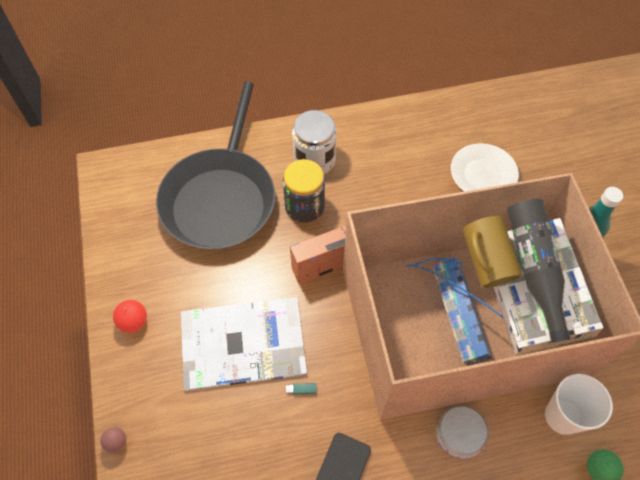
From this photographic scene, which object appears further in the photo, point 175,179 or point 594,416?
point 175,179

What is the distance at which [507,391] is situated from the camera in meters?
1.150

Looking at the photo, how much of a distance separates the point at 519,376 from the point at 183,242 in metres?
0.661

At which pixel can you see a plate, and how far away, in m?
(483,167), 1.396 m

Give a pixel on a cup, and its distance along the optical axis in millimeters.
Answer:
(578,405), 1140 millimeters

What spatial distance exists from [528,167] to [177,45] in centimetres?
193.1

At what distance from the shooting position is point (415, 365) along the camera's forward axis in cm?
118.6

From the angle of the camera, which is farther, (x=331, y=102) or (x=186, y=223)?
(x=331, y=102)

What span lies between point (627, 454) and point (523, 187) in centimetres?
49.1

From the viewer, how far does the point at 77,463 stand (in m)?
2.003

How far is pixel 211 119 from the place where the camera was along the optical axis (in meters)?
2.650

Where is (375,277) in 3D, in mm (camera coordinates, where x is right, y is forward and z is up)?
(109, 1271, -73)

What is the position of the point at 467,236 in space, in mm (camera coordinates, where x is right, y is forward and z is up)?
(247, 1087, 6)

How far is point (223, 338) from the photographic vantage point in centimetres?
120.3

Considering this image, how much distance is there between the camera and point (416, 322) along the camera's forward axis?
1.226 metres

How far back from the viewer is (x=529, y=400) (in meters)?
1.159

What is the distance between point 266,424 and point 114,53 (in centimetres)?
218.4

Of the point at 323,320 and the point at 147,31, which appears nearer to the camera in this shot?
the point at 323,320

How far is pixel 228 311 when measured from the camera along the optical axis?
1229 millimetres
